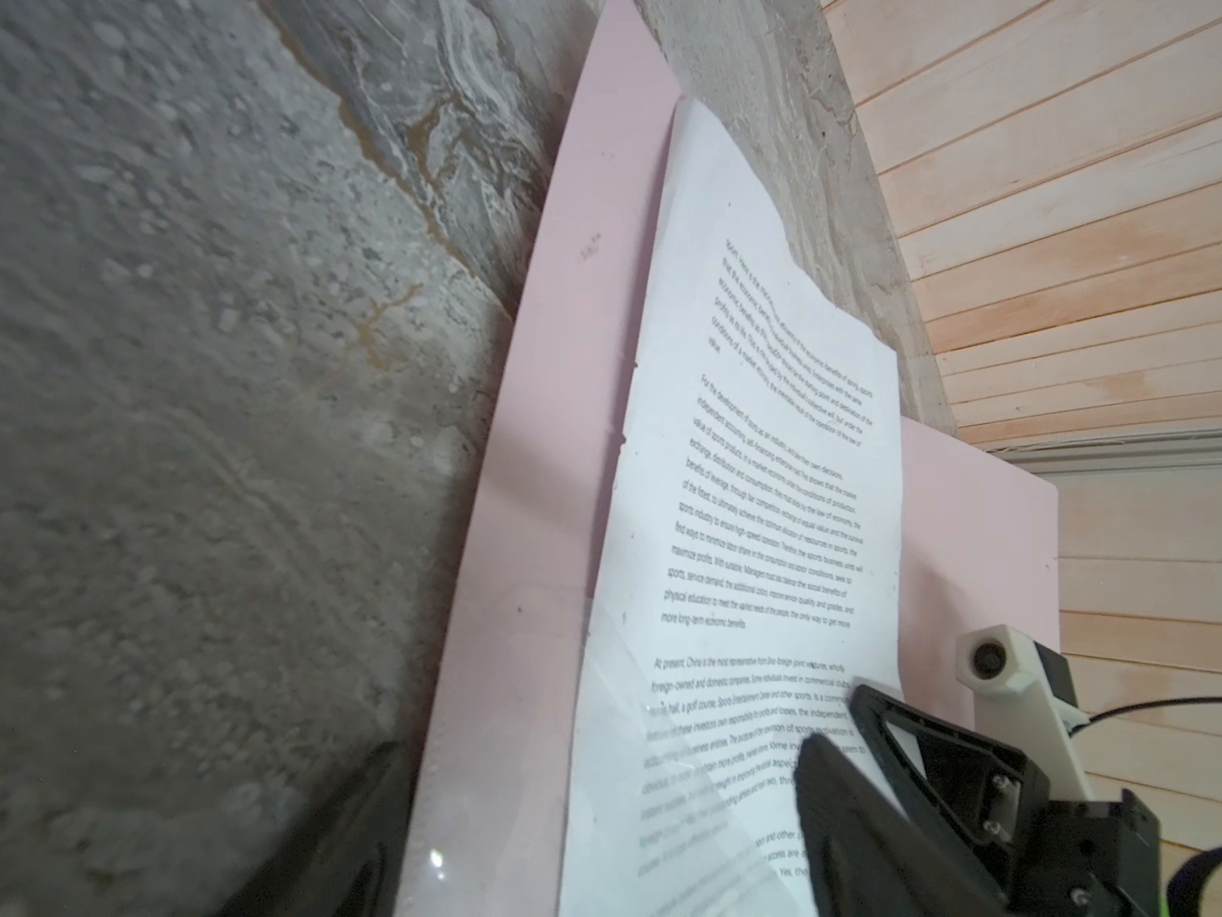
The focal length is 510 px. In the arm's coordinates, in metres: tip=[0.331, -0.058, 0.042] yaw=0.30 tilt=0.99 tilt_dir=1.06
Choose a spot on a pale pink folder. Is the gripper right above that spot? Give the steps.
Pale pink folder: at (486, 832)
Spot straight below the gripper: (504, 736)
Offset right in the picture ≈ -0.002 m
Offset up in the picture ≈ -0.018 m
Picture right, in the arm's axes = (cos(yaw), sin(yaw)) = (cos(0.30), sin(0.30)) = (0.955, 0.296)
Picture up, in the arm's axes = (-sin(yaw), cos(yaw)) = (-0.296, 0.955)
Move = offset right × picture right + offset up × picture up = -0.002 × (0.955, 0.296) + (-0.018) × (-0.296, 0.955) = (0.003, -0.018) m
Goal = tip + move = (0.331, -0.058) + (0.003, -0.018) = (0.334, -0.076) m
Distance to move = √(0.003² + (-0.018)²) = 0.018 m
Lined up (within 0.02 m)? 0.018 < 0.02, so yes
